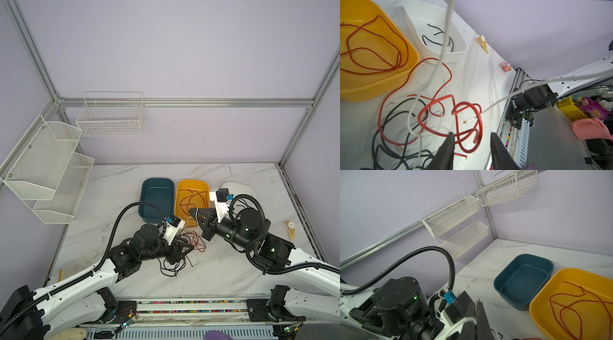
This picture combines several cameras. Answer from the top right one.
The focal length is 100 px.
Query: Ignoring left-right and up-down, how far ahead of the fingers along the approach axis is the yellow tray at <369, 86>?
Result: ~8.2 centimetres
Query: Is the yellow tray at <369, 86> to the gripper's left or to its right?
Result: left
